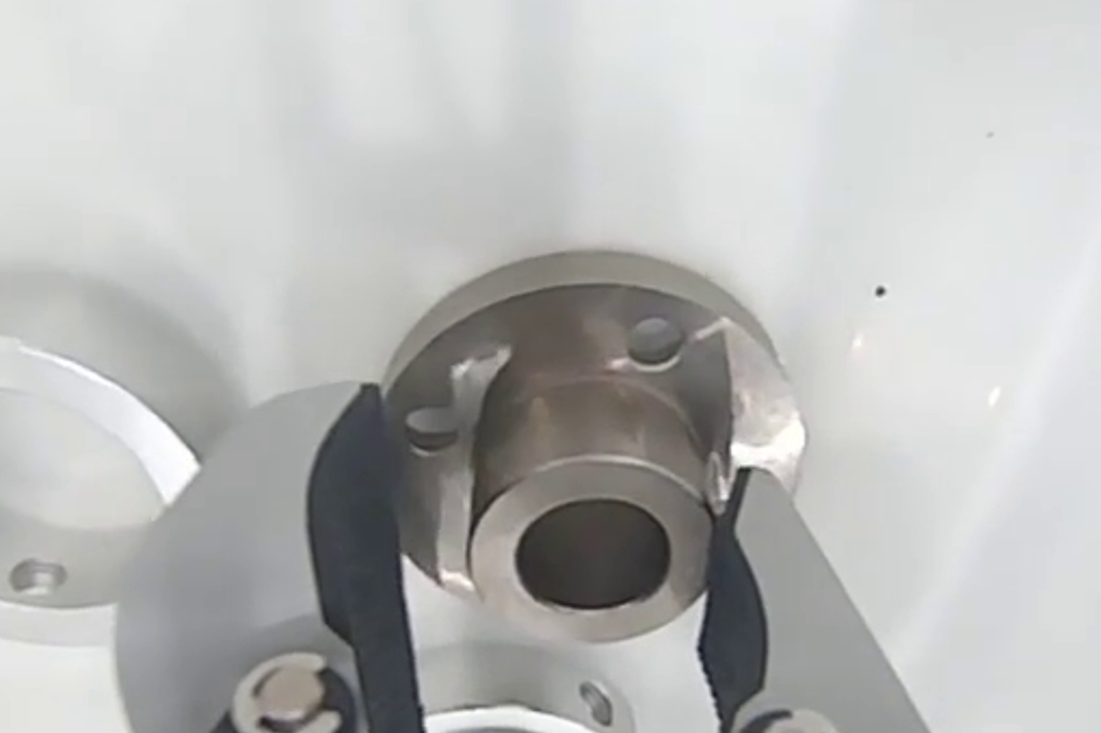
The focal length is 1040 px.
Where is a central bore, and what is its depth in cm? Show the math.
Position in the image: (591, 554)
Edges: (515, 554), (671, 554)
Size in pixels = 671 − 515 = 156 px
Actual size ≈ 1.9 cm
Distance = focal length × actual size / size in pixels = 1040 × 1.9 / 156 = 12.7 cm
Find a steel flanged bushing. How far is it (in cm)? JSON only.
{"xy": [580, 411], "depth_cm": 12.0}
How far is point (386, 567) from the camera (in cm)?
11.5
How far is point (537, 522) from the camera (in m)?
0.124
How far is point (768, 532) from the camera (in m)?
0.115
